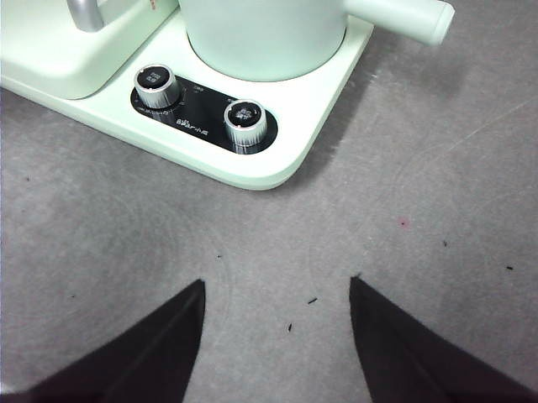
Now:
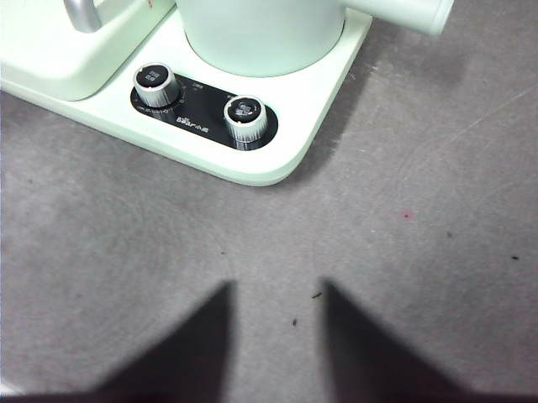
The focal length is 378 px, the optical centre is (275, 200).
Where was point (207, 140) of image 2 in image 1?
[206, 143]
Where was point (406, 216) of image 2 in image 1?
[402, 223]
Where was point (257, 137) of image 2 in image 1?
[257, 141]
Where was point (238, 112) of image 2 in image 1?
[238, 115]
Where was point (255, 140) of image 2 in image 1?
[255, 144]
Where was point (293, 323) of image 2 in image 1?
[289, 328]
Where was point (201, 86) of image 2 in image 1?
[202, 89]
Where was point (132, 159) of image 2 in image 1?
[130, 160]
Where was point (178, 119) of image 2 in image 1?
[178, 121]
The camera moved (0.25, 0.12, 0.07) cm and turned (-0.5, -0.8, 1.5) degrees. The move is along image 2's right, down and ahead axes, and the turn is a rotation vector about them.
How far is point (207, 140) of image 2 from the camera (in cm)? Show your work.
Same point in image 1: (206, 143)
Lens distortion: small
With the camera's turn undone = (206, 143) rotated by (0.5, 0.8, -1.5) degrees = (210, 142)
Parallax in x = 210 - 207 = 3 px, too small to triangulate
Depth by eye ~ 30.7 cm
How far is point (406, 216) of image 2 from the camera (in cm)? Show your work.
Same point in image 1: (402, 223)
Lens distortion: small
With the camera's turn undone = (402, 223) rotated by (0.5, 0.8, -1.5) degrees = (408, 216)
Parallax in x = 408 - 406 = 2 px, too small to triangulate
Depth by eye ~ 33.0 cm
